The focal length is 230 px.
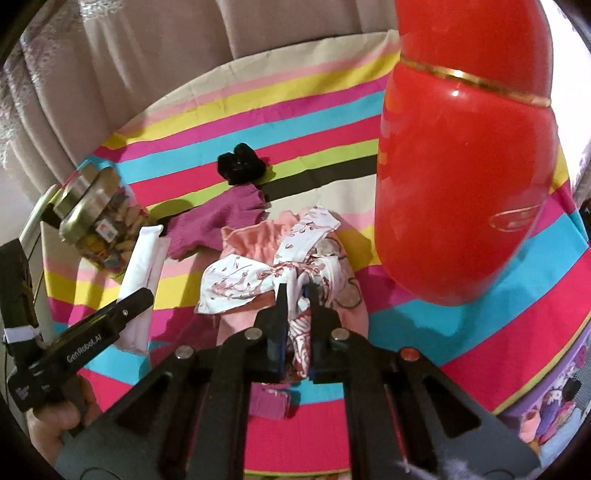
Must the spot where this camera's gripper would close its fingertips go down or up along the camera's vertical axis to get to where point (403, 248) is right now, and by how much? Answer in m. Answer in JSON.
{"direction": "up", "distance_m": 0.025}

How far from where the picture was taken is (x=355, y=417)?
1.66 inches

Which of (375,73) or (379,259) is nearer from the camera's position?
(379,259)

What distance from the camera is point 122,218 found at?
9.89 inches

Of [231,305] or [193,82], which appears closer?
[231,305]

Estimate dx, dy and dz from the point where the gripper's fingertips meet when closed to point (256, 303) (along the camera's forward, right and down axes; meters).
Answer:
(0.038, -0.033, 0.019)

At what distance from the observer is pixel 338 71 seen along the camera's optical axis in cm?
38.8

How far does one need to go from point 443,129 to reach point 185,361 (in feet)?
0.431

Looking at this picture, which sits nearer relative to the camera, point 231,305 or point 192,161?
point 231,305

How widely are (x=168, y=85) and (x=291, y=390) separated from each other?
1.926 feet

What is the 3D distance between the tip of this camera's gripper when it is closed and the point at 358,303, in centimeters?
6.9

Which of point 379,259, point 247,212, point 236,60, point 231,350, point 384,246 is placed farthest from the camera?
point 236,60

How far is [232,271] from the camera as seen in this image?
0.184 meters

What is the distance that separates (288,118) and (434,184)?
391mm

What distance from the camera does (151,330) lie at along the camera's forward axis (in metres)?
0.217

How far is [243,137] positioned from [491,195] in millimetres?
428

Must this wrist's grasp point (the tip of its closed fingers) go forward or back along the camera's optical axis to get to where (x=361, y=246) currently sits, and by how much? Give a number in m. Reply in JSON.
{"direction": "forward", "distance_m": 0.088}

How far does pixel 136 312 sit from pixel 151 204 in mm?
301

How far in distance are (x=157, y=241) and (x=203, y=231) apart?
2.68 inches

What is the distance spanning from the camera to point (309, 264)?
145 mm

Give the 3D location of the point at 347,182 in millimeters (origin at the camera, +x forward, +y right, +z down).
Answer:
(280, 62, -62)

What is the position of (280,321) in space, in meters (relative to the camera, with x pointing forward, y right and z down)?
(0.090, -0.008, 0.038)

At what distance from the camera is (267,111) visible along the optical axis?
1.373 ft

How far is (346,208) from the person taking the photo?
0.253 meters

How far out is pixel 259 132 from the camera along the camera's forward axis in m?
0.413

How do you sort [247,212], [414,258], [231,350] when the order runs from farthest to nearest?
[247,212]
[414,258]
[231,350]

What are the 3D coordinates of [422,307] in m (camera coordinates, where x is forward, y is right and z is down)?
(0.164, 0.105, 0.064)
